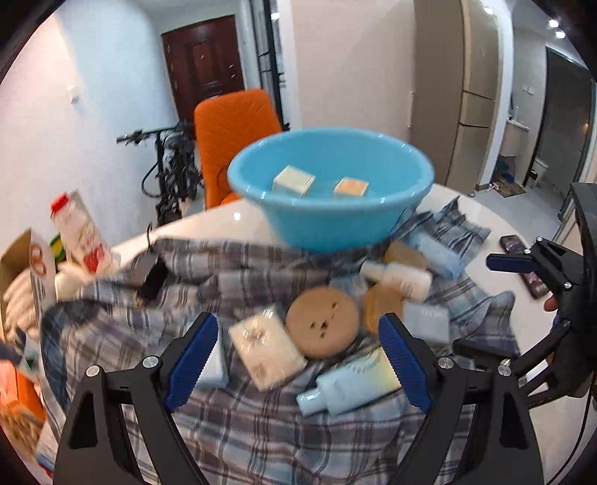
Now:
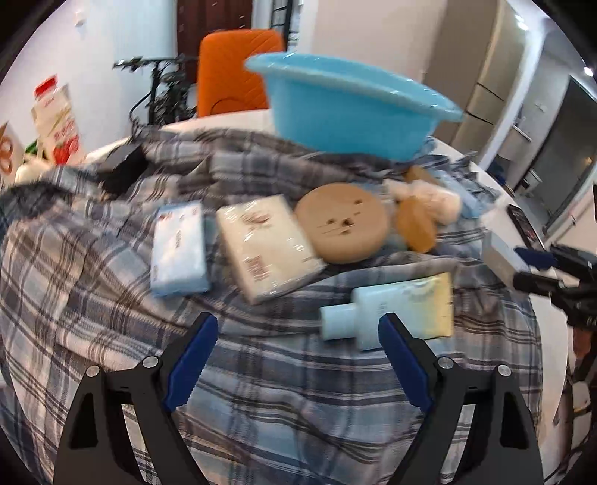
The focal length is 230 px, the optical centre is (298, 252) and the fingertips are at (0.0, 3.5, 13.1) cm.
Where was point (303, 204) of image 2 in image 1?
[291, 313]
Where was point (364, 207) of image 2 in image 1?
[338, 309]
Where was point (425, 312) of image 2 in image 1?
[370, 378]
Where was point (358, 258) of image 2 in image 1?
[332, 353]
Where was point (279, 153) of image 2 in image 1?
[270, 264]
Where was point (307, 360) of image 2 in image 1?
[297, 425]
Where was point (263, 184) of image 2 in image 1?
[260, 297]
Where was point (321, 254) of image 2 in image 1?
[304, 354]
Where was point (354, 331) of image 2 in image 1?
[324, 406]
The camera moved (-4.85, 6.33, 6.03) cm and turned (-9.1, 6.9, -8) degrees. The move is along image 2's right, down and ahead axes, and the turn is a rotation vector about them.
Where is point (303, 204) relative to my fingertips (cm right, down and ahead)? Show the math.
Same point in image 1: (291, 313)
Lens distortion: small
Corrected for the turn = (291, 313) rotated by (9.1, -6.9, 8) degrees = (258, 272)
Parallax in y = 272 - 204 = 68 px
Pixels from centre = 272 - 252 = 20 px
Depth = (focal length * move down - pixels from centre * move ahead) / parallax = (230 * 6.33 - 20 * 6.03) / 68 = (1455.9 - 120.6) / 68 = 1335.3 / 68 = 19.6 cm
Right of the camera = (x - centre x) * depth / focal length = (303 - 298) * 19.6 / 230 = 0.4 cm
Down from the camera = (y - centre y) * depth / focal length = (204 - 252) * 19.6 / 230 = -4.1 cm
From the fingertips = (right, down, depth) - fingertips = (0.4, -4.1, 19.6) - (0.0, 3.5, 13.1) = (0.4, -7.6, 6.5) cm
Would closing now pinch that exact spot? no
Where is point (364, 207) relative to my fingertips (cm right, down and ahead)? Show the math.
Same point in image 1: (338, 309)
Lens distortion: too large to triangulate
Depth by eye: about 18.4 cm
Right of the camera: about 5.5 cm
Down from the camera: about -3.8 cm
From the fingertips = (right, down, depth) - fingertips = (5.5, -3.8, 18.4) - (0.0, 3.5, 13.1) = (5.5, -7.3, 5.3) cm
Would closing now pinch that exact spot? no
